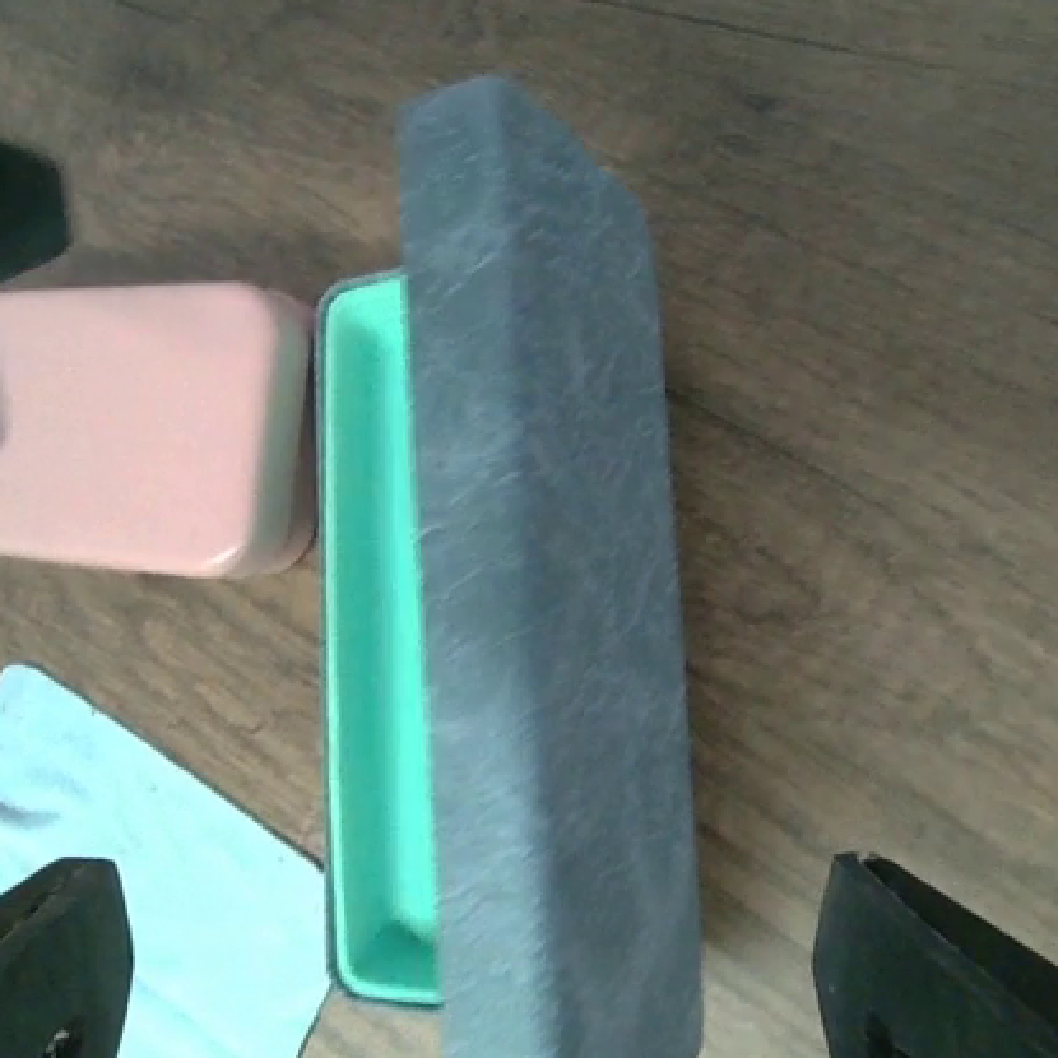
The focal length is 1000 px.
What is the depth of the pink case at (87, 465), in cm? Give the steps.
Real size ≈ 6.8 cm
Edges: (87, 289), (87, 564)
Apparent size = 564 - 289 = 275 px
Distance from the camera = focal length * real size / apparent size = 1000 * 6.8 / 275 = 24.7 cm
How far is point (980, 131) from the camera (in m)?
0.190
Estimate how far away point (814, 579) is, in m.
0.197
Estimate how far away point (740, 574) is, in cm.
20.3
